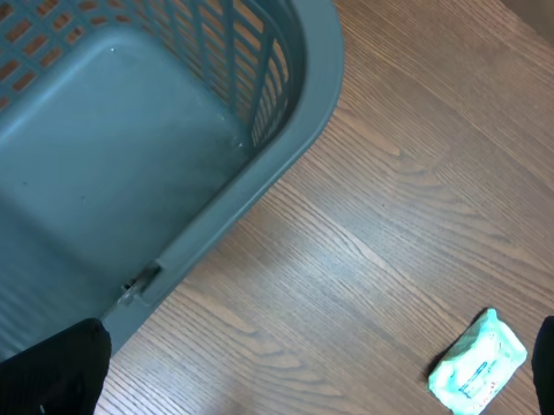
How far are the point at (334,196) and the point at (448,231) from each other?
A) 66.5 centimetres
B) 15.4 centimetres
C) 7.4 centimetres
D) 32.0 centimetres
B) 15.4 centimetres
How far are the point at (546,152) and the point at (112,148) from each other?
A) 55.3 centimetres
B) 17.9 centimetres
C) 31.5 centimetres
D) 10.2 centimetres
A) 55.3 centimetres
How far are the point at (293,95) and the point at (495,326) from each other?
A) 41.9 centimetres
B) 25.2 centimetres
A) 41.9 centimetres
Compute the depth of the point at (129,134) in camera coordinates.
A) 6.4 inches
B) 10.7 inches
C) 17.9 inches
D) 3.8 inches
C) 17.9 inches
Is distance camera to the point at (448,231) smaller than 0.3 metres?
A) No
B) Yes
A) No
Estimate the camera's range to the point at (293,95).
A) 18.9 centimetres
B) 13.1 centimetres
A) 18.9 centimetres
